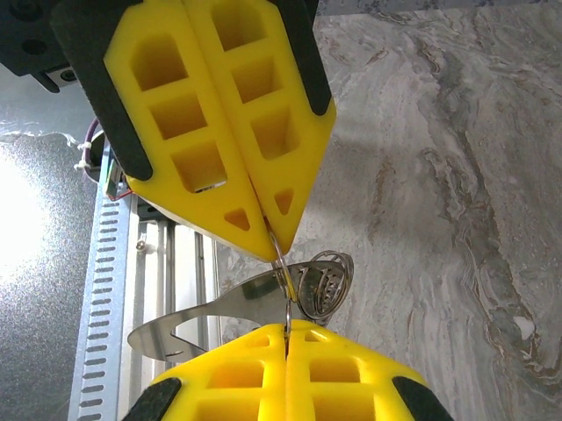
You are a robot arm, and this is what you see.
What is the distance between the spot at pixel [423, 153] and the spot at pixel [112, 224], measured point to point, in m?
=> Roughly 0.378 m in a straight line.
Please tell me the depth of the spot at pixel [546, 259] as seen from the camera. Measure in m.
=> Approximately 0.365 m.
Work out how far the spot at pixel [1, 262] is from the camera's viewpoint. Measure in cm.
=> Its depth is about 34.6 cm.
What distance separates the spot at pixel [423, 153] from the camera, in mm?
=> Maybe 432 mm.
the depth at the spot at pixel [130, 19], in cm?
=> 7.1 cm.
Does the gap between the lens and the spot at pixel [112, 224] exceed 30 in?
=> No.
